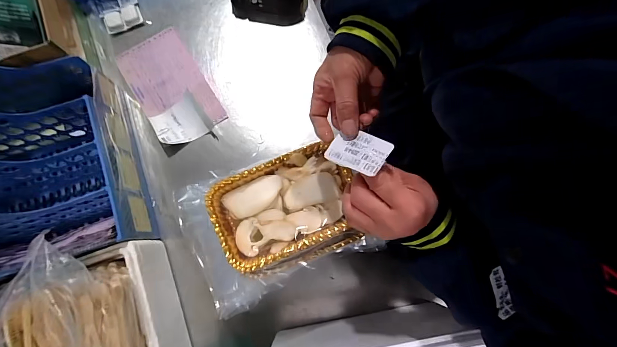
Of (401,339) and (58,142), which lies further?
(58,142)

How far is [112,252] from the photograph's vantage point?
459mm

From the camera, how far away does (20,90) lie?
0.538 m

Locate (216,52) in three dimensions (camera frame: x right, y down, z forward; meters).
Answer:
(-0.195, -0.257, 0.654)

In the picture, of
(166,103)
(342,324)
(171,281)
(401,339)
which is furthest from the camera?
(166,103)

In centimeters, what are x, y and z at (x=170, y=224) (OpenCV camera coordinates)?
(-26.4, 9.8, 58.9)

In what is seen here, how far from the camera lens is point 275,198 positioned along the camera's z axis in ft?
1.345

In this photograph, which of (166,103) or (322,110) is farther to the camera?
(166,103)

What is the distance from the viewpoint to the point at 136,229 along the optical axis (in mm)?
501

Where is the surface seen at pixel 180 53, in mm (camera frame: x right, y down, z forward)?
(-270, -252, 647)

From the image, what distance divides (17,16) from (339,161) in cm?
60.7

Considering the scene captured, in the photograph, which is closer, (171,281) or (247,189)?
(247,189)

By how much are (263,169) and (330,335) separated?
10.23 inches

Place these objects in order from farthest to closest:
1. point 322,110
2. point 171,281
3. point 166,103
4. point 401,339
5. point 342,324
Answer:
point 166,103, point 171,281, point 342,324, point 401,339, point 322,110

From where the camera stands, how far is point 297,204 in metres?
0.407

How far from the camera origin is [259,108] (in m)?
0.629

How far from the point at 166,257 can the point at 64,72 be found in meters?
0.370

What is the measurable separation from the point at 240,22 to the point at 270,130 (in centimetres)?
26.0

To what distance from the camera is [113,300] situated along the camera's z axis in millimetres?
383

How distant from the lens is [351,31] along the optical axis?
28.5 cm

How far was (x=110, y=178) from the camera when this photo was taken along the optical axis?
0.481m

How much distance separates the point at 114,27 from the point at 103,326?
58.5 centimetres

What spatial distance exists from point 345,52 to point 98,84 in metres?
0.471
